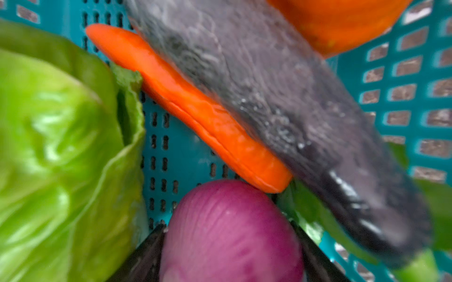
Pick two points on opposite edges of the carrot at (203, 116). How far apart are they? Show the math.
Real span ≈ 13.3 cm
Opposite edges: (98, 23), (284, 188)
Span in pixels = √((284 - 98)² + (188 - 23)²) = 249 px
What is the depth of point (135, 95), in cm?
7.5
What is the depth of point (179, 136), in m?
0.115
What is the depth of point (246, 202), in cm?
7.1
